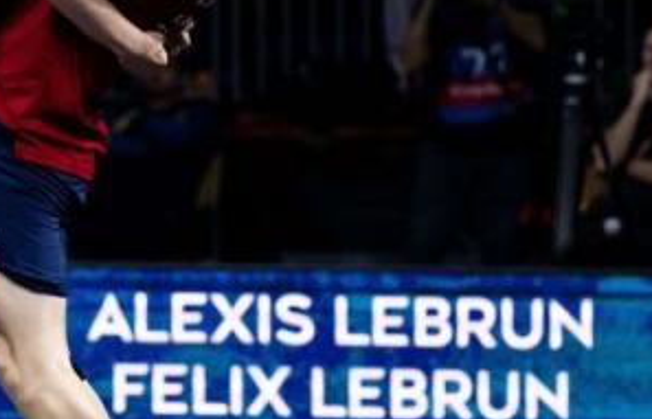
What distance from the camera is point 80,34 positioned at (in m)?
7.04

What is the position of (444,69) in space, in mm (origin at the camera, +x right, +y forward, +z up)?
(470, 13106, 557)

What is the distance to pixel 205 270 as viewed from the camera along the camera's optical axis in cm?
1129

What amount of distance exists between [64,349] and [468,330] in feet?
14.1

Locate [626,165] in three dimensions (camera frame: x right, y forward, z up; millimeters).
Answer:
(1170, 12908, 171)

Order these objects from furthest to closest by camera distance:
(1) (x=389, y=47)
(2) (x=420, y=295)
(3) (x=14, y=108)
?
1. (1) (x=389, y=47)
2. (2) (x=420, y=295)
3. (3) (x=14, y=108)

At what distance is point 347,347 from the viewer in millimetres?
11226

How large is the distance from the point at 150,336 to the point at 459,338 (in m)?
1.06

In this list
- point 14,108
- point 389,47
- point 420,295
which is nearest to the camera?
point 14,108

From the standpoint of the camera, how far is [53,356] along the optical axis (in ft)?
22.6

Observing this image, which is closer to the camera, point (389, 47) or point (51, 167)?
point (51, 167)

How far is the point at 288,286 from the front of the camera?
11.3m

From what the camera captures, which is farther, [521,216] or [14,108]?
[521,216]

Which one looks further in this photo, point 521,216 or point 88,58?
point 521,216

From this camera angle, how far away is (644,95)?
510 inches

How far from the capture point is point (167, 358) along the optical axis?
11.3 meters

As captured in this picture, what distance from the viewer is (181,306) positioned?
37.0ft

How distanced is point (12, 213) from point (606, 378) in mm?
4536

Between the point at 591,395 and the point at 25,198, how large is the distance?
449 centimetres

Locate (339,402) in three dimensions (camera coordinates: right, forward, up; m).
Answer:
(0.04, 11.24, -0.66)

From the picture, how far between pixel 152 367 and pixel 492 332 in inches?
46.1

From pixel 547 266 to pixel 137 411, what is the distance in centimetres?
164

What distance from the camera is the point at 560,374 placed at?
36.6 ft
